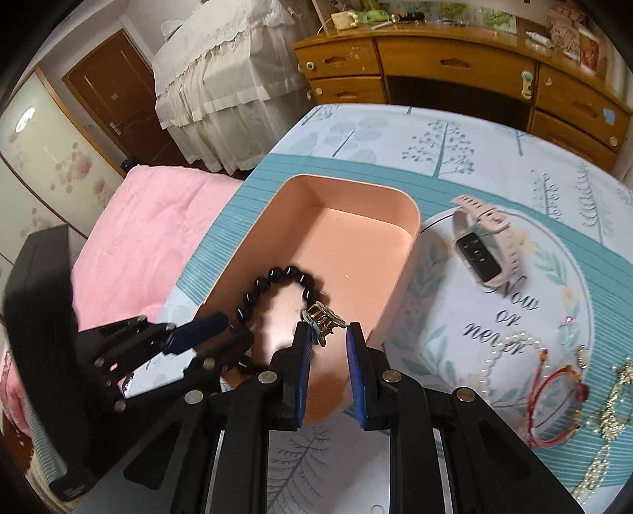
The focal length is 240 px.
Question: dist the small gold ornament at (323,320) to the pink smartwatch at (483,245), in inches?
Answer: 5.5 in

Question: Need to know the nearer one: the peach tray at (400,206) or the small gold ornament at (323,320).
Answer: The small gold ornament

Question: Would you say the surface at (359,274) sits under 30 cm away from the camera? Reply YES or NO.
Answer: YES

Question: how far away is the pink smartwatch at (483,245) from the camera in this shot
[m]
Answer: 0.164 m

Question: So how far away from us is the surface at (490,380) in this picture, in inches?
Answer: 5.0 in

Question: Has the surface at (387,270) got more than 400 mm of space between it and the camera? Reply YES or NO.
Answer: NO

